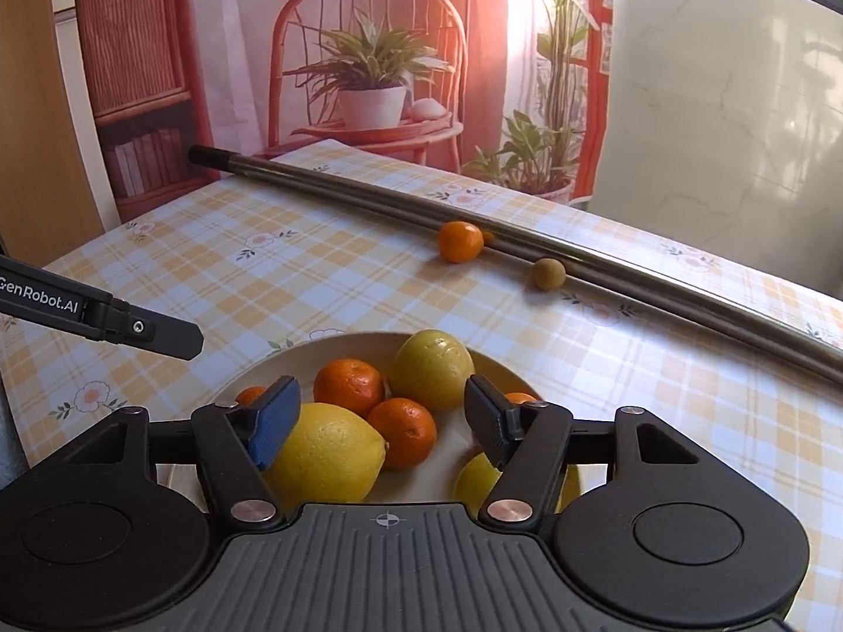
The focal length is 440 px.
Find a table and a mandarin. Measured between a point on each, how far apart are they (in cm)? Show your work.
Table: pixel (665, 399), depth: about 23.0 cm
Mandarin: pixel (461, 242), depth: about 35.7 cm
Gap in the image plane: about 15.8 cm
Depth gap = 35.7 - 23.0 = 12.7 cm
Distance = sqrt(gap in the image plane^2 + depth gap^2) = sqrt(15.8^2 + 12.7^2) = 20.3 cm
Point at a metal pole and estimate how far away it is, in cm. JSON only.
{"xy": [637, 270], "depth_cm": 30.4}
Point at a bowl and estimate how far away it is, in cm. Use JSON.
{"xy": [309, 348], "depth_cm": 25.4}
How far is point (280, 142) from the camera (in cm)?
77.7
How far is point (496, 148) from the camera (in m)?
0.97
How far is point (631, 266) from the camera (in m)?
0.31
